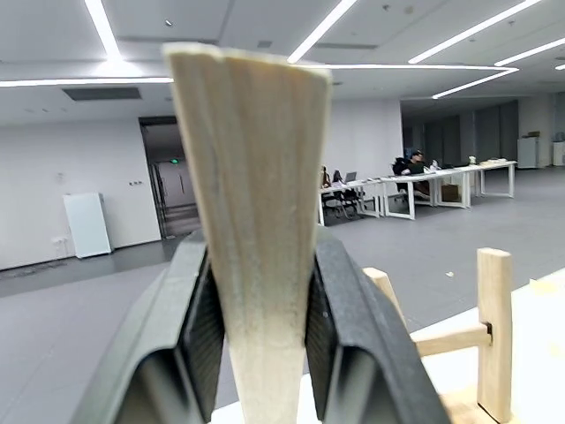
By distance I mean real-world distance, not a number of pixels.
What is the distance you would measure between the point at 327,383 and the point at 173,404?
0.115ft

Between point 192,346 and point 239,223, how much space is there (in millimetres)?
29

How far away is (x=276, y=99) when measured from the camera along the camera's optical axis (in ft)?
0.19

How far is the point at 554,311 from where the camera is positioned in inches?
19.57

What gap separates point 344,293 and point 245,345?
3.4 cm

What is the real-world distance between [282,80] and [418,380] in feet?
0.22

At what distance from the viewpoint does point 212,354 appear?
7.0cm

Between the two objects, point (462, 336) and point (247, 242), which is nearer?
point (247, 242)

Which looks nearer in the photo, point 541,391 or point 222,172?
point 222,172

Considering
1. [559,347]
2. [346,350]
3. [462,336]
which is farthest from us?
[559,347]

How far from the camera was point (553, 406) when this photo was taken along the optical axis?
12.72 inches

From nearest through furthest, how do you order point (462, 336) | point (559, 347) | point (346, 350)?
1. point (346, 350)
2. point (462, 336)
3. point (559, 347)

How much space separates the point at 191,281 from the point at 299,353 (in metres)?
0.04

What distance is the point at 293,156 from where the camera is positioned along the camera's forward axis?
0.06 metres

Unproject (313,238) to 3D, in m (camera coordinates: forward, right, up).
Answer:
(0.066, 0.009, -0.005)

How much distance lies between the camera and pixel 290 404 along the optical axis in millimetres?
96

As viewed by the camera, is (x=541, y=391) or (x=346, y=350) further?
(x=541, y=391)

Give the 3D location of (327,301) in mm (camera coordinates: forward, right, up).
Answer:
(60, 11, -18)

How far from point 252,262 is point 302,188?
0.069 ft

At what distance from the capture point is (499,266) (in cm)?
27.4

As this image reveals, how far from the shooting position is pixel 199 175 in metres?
0.06

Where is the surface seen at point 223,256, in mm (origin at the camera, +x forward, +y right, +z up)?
(63, -13, -9)

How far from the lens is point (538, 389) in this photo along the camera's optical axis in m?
0.35
